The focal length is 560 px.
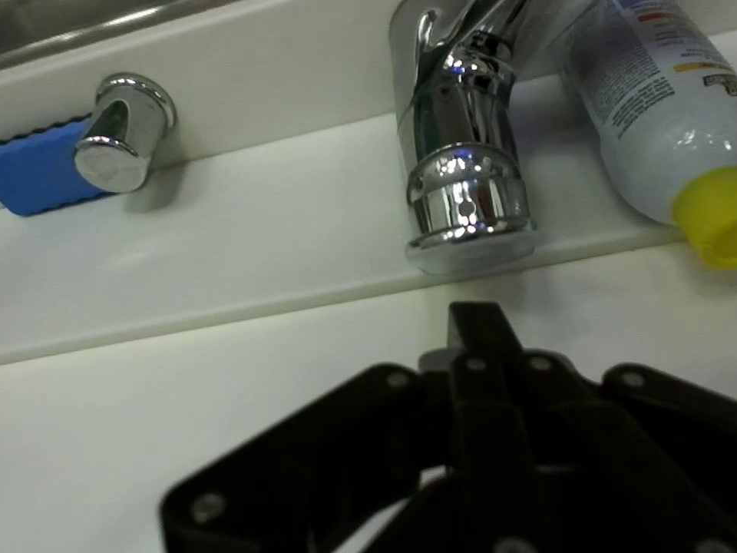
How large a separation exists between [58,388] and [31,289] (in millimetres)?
93

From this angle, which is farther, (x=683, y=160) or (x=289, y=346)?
(x=289, y=346)

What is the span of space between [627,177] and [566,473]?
19.9 cm

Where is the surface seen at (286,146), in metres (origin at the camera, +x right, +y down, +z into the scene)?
(-0.059, -0.094, 0.407)

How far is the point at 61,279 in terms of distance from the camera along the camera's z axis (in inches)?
15.07

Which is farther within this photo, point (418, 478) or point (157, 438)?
point (157, 438)

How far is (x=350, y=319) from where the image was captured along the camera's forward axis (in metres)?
0.303

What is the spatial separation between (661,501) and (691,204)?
0.189m

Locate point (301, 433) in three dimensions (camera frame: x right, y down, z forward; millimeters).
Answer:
(-12, 28, 102)

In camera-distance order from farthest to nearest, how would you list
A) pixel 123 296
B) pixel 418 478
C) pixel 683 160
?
pixel 123 296 → pixel 683 160 → pixel 418 478

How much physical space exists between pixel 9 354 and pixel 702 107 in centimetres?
39.8

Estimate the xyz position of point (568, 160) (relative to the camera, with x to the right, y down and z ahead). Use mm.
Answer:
(114, -66, 320)

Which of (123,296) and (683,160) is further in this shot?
(123,296)

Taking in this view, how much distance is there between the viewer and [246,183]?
393 millimetres

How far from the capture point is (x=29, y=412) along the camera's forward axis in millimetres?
324

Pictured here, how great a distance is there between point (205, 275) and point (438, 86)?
180mm

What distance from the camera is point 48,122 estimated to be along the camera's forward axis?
1.324 feet

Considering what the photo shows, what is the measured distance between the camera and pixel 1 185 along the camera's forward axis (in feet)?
1.371

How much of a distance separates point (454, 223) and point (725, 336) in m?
0.127

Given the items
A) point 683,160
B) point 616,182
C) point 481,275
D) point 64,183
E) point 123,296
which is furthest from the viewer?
point 64,183

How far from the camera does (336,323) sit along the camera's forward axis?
0.997 ft

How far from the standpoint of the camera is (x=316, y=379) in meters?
0.285

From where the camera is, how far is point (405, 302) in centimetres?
30.0
